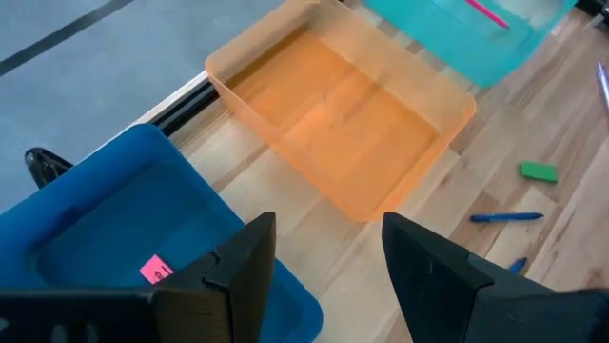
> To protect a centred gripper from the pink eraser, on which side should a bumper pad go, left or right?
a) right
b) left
b
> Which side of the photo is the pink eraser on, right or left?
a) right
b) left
b
